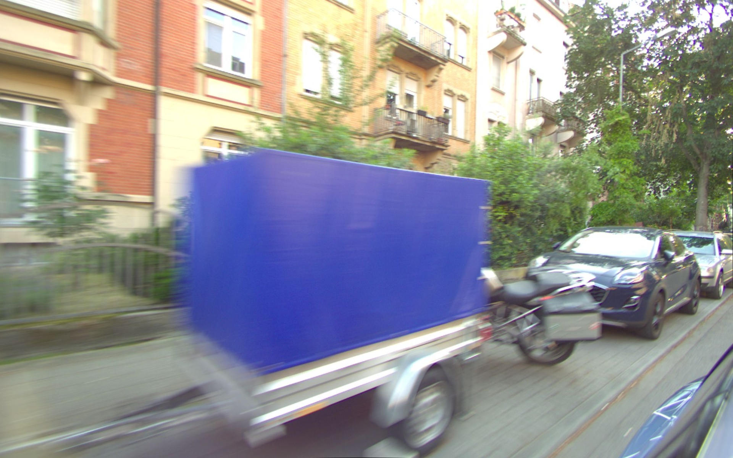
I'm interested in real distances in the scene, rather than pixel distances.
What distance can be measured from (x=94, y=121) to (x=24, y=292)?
6.20 m

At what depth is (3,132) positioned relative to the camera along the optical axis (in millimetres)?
8369

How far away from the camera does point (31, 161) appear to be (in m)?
8.44

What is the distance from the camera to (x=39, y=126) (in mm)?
8538

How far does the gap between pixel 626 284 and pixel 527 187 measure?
15.2ft

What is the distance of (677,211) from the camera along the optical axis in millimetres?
21440

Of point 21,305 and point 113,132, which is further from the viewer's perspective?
point 113,132

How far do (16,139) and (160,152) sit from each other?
2.87 meters

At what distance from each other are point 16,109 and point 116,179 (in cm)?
241

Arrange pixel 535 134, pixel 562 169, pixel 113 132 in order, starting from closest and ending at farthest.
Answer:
1. pixel 113 132
2. pixel 562 169
3. pixel 535 134

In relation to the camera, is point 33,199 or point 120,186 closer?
point 33,199

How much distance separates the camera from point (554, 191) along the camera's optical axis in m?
11.2

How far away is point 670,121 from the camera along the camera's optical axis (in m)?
15.9

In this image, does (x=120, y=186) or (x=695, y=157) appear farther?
(x=695, y=157)

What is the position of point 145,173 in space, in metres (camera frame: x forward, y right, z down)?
(9.68, -5.53, -1.27)

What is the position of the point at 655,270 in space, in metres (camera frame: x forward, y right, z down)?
(5.15, 3.99, 0.59)

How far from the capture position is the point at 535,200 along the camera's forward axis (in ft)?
36.5

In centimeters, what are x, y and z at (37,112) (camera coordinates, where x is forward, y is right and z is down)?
(879, -750, -250)

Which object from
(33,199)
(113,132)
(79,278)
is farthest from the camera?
(113,132)

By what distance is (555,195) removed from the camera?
1161 centimetres

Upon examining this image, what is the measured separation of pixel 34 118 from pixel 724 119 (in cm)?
2627

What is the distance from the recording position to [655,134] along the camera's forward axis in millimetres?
16589

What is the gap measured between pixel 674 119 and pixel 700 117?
118cm
